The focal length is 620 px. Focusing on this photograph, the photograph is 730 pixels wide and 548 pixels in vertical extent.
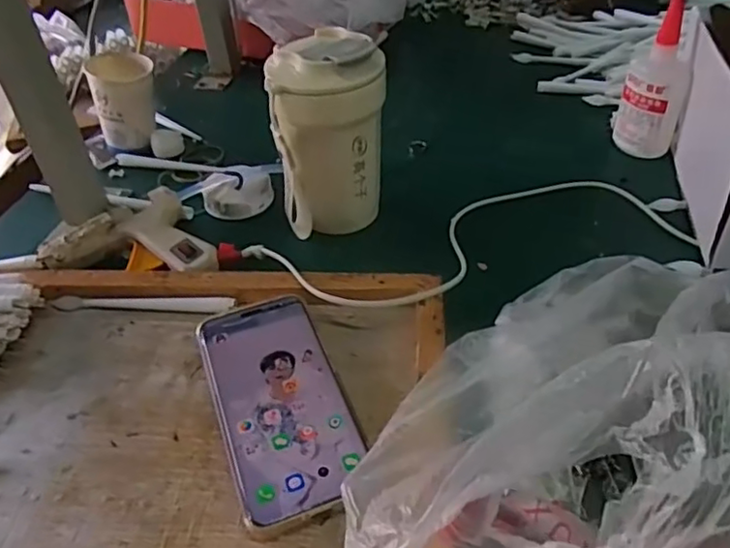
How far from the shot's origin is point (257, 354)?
1.365ft

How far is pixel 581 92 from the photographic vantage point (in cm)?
68.9

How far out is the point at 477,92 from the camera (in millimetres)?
738

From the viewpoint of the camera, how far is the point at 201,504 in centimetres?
35.7

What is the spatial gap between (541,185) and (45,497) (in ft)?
1.537

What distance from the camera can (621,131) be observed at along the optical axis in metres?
0.605

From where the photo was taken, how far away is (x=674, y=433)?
0.231 meters

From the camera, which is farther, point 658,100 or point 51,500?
point 658,100

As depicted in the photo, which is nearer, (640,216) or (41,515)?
(41,515)

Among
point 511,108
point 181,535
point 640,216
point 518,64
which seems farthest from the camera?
point 518,64

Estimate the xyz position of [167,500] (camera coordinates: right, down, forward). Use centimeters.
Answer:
(-11.4, 13.1, 35.9)

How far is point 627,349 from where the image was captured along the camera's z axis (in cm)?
25.0

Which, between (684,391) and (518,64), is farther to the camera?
(518,64)

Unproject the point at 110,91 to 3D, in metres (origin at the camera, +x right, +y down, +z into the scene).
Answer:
(-0.252, -0.181, 0.618)

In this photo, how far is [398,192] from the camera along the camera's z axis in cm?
58.2

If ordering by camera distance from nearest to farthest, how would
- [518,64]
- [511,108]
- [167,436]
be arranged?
1. [167,436]
2. [511,108]
3. [518,64]

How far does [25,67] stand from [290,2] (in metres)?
0.332

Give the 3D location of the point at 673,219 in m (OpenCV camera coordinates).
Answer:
(0.263, -0.047, 0.531)

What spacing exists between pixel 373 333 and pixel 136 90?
0.376m

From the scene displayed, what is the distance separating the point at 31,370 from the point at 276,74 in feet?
0.900

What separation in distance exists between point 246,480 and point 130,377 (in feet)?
0.422

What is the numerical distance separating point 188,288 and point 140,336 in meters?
0.050

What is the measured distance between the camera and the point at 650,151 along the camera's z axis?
596mm
